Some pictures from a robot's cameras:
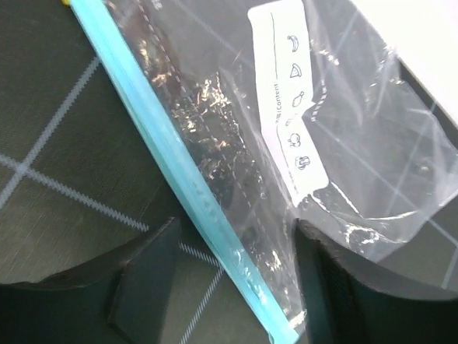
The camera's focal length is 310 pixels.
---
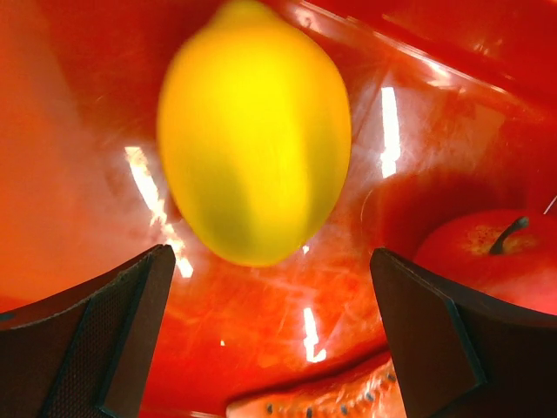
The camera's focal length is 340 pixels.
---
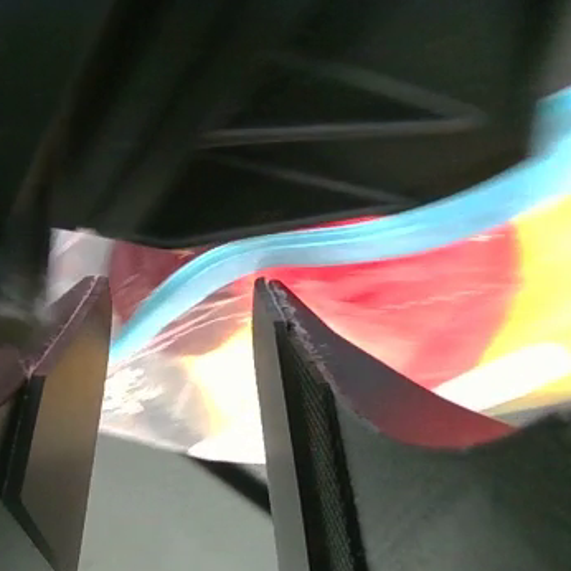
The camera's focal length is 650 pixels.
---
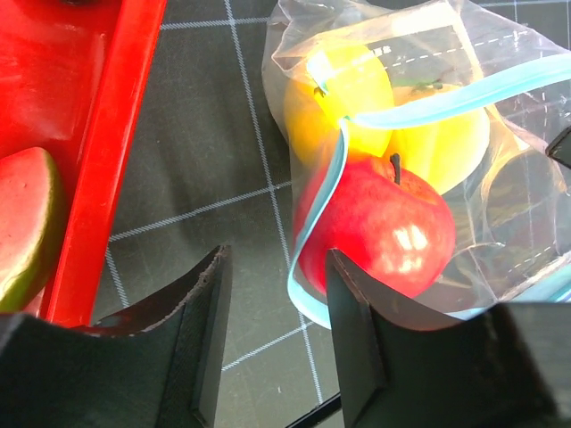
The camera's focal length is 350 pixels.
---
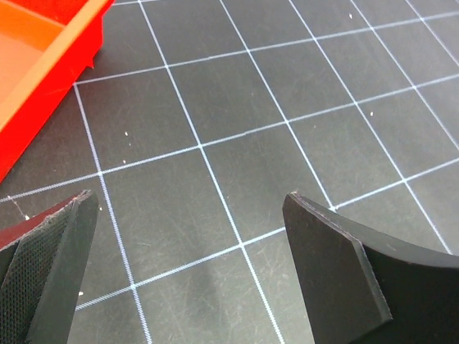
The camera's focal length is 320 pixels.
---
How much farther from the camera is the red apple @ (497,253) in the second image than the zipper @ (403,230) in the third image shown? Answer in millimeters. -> 23
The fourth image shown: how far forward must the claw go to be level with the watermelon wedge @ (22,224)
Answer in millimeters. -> 12
